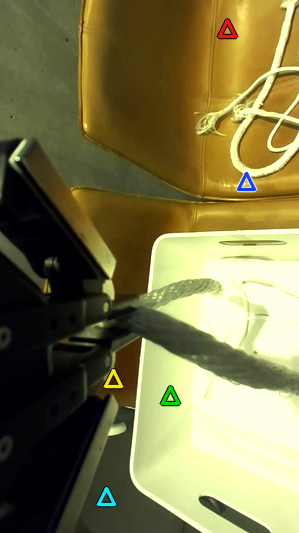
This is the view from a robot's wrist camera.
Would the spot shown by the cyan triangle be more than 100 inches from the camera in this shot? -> No.
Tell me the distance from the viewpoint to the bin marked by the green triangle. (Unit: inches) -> Around 21.0 inches.
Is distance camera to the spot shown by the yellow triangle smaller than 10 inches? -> No.
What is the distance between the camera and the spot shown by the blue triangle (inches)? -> Around 22.0 inches.
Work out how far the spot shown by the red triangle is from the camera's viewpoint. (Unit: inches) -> Around 23.8 inches.
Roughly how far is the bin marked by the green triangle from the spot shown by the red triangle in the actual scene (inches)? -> Around 27.9 inches.
